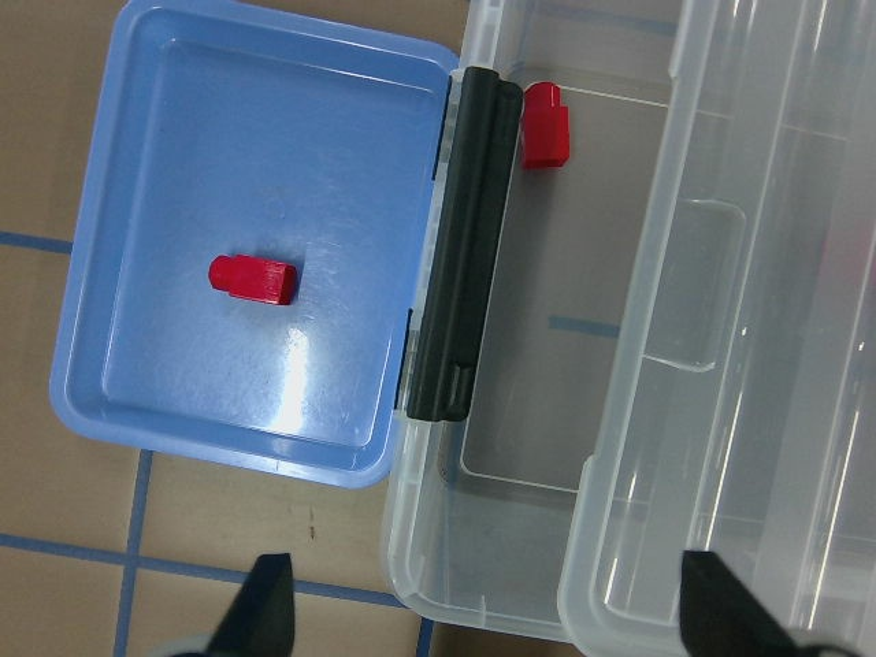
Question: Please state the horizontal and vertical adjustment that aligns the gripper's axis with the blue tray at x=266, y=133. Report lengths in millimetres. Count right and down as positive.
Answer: -148, -175

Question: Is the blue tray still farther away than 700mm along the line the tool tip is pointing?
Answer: no

